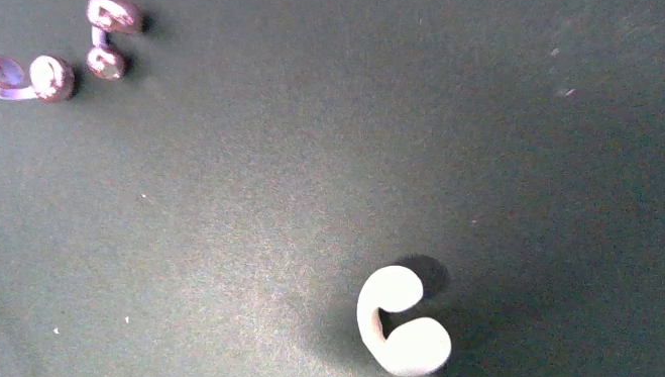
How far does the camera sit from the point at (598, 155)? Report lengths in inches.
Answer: 4.0in
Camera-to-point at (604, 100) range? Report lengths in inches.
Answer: 4.0in
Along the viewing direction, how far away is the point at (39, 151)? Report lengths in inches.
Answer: 7.0in
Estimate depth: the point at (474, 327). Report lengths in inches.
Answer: 4.5in
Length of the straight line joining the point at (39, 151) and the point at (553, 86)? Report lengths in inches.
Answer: 7.5in
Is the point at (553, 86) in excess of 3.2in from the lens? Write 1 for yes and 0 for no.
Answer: 1
